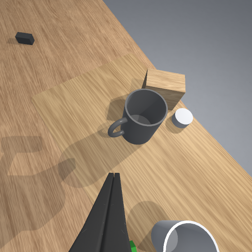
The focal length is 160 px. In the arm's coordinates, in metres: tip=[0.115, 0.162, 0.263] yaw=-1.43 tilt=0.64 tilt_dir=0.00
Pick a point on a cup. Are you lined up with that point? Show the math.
Cup: pixel (182, 237)
Going straight down, the gripper lands at: (110, 189)
Gap right in the image ≈ 0.128 m
Gap up in the image ≈ -0.074 m
Image right, in the arm's axes = (cos(yaw), sin(yaw)) = (cos(-1.43), sin(-1.43)) = (0.140, -0.990)
Image up, in the arm's axes = (-sin(yaw), cos(yaw)) = (0.990, 0.140)
Move = gap right × image right + gap up × image up = 0.128 × (0.140, -0.990) + (-0.074) × (0.990, 0.140) = (-0.055, -0.137) m
Target = tip + move = (0.115, 0.162) + (-0.055, -0.137) = (0.060, 0.025) m
Distance to move = √((-0.055)² + (-0.137)²) = 0.148 m
Lined up (within 0.02 m)? 0.148 ≥ 0.02, so no
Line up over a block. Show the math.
Block: pixel (166, 85)
Going straight down, the gripper lands at: (110, 189)
Gap right in the image ≈ 0.104 m
Gap up in the image ≈ 0.205 m
Image right, in the arm's axes = (cos(yaw), sin(yaw)) = (cos(-1.43), sin(-1.43)) = (0.140, -0.990)
Image up, in the arm's axes = (-sin(yaw), cos(yaw)) = (0.990, 0.140)
Move = gap right × image right + gap up × image up = 0.104 × (0.140, -0.990) + 0.205 × (0.990, 0.140) = (0.218, -0.074) m
Target = tip + move = (0.115, 0.162) + (0.218, -0.074) = (0.333, 0.088) m
Distance to move = √(0.218² + (-0.074)²) = 0.230 m
Lined up before the move (within 0.02 m)? 0.230 ≥ 0.02, so no
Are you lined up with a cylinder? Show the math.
Cylinder: pixel (182, 118)
Going straight down, the gripper lands at: (110, 189)
Gap right in the image ≈ 0.159 m
Gap up in the image ≈ 0.160 m
Image right, in the arm's axes = (cos(yaw), sin(yaw)) = (cos(-1.43), sin(-1.43)) = (0.140, -0.990)
Image up, in the arm's axes = (-sin(yaw), cos(yaw)) = (0.990, 0.140)
Move = gap right × image right + gap up × image up = 0.159 × (0.140, -0.990) + 0.160 × (0.990, 0.140) = (0.181, -0.135) m
Target = tip + move = (0.115, 0.162) + (0.181, -0.135) = (0.296, 0.027) m
Distance to move = √(0.181² + (-0.135)²) = 0.226 m
Lined up (within 0.02 m)? 0.226 ≥ 0.02, so no
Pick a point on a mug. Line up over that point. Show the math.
Mug: pixel (143, 112)
Going straight down, the gripper lands at: (110, 189)
Gap right in the image ≈ 0.065 m
Gap up in the image ≈ 0.169 m
Image right, in the arm's axes = (cos(yaw), sin(yaw)) = (cos(-1.43), sin(-1.43)) = (0.140, -0.990)
Image up, in the arm's axes = (-sin(yaw), cos(yaw)) = (0.990, 0.140)
Move = gap right × image right + gap up × image up = 0.065 × (0.140, -0.990) + 0.169 × (0.990, 0.140) = (0.176, -0.041) m
Target = tip + move = (0.115, 0.162) + (0.176, -0.041) = (0.291, 0.121) m
Distance to move = √(0.176² + (-0.041)²) = 0.181 m
Lined up before the move (within 0.02 m)? 0.181 ≥ 0.02, so no
